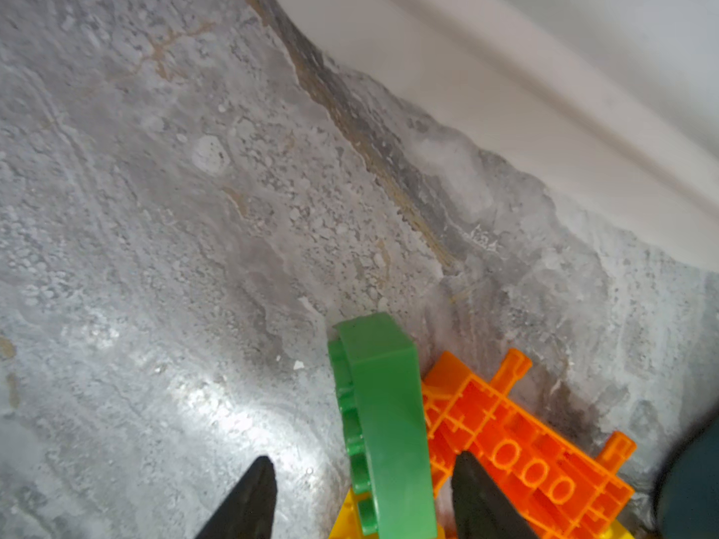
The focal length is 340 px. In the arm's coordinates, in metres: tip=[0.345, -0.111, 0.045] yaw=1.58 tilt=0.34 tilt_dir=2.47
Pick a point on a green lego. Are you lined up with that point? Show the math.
Green lego: at (374, 357)
Going straight down, the gripper lands at: (354, 460)
Offset right in the picture ≈ 0.005 m
Offset up in the picture ≈ 0.031 m
Picture right, in the arm's axes = (cos(yaw), sin(yaw)) = (cos(1.58), sin(1.58)) = (-0.009, 1.000)
Picture up, in the arm's axes = (-sin(yaw), cos(yaw)) = (-1.000, -0.009)
Move = offset right × picture right + offset up × picture up = 0.005 × (-0.009, 1.000) + 0.031 × (-1.000, -0.009) = (-0.031, 0.005) m
New position = tip + move = (0.345, -0.111) + (-0.031, 0.005) = (0.314, -0.106) m
Length of the move = √((-0.031)² + 0.005²) = 0.031 m
Lined up (within 0.02 m)? 0.031 ≥ 0.02, so no
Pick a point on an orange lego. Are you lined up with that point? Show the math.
Orange lego: at (566, 491)
Going straight down, the gripper lands at: (354, 460)
Offset right in the picture ≈ 0.085 m
Offset up in the picture ≈ -0.032 m
Picture right, in the arm's axes = (cos(yaw), sin(yaw)) = (cos(1.58), sin(1.58)) = (-0.009, 1.000)
Picture up, in the arm's axes = (-sin(yaw), cos(yaw)) = (-1.000, -0.009)
Move = offset right × picture right + offset up × picture up = 0.085 × (-0.009, 1.000) + (-0.032) × (-1.000, -0.009) = (0.031, 0.085) m
New position = tip + move = (0.345, -0.111) + (0.031, 0.085) = (0.376, -0.026) m
Length of the move = √(0.031² + 0.085²) = 0.090 m
Lined up (within 0.02 m)? 0.090 ≥ 0.02, so no
